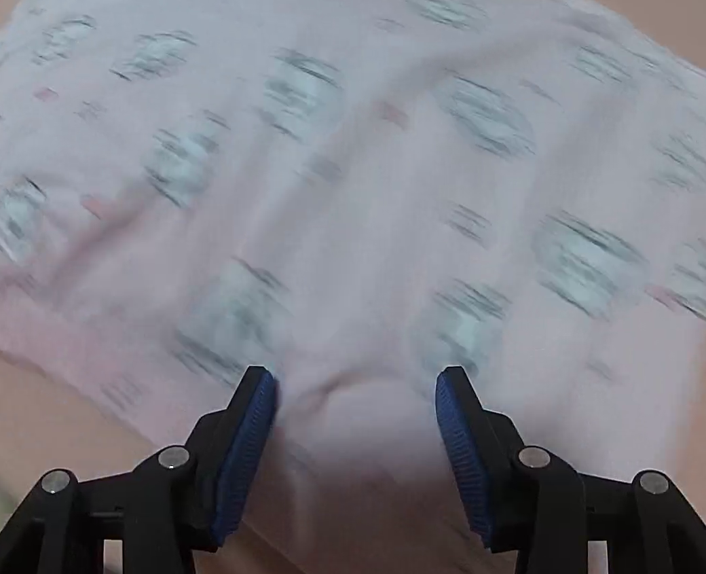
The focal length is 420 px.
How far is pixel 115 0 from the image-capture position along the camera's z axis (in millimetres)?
188

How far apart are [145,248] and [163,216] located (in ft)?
0.04

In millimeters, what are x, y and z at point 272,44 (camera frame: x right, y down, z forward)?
(-38, -111, 169)

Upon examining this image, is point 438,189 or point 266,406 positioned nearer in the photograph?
point 266,406

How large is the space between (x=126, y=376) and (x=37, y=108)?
0.505ft

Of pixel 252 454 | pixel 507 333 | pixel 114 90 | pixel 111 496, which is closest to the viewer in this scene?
pixel 111 496

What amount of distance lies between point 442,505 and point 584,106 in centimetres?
18.0

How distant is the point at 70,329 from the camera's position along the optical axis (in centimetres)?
12.1

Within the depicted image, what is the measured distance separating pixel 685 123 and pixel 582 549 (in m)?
0.24

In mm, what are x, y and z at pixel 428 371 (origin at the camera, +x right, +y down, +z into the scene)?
(22, 25, 122)

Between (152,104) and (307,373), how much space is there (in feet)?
0.43

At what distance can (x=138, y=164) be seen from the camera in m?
0.14

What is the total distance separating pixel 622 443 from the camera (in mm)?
114

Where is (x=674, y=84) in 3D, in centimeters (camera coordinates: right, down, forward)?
(20.1, -12.3, 18.2)

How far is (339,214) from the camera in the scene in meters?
0.14

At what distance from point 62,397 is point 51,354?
0.02m

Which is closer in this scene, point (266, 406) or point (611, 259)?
point (266, 406)

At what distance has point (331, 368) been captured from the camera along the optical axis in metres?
0.12

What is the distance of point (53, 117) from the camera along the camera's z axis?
15.3 cm

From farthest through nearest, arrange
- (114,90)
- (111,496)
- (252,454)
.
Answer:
(114,90) → (252,454) → (111,496)

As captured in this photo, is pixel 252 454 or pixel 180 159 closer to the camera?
pixel 252 454

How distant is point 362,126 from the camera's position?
0.15m

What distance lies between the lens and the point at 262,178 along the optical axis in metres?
0.14
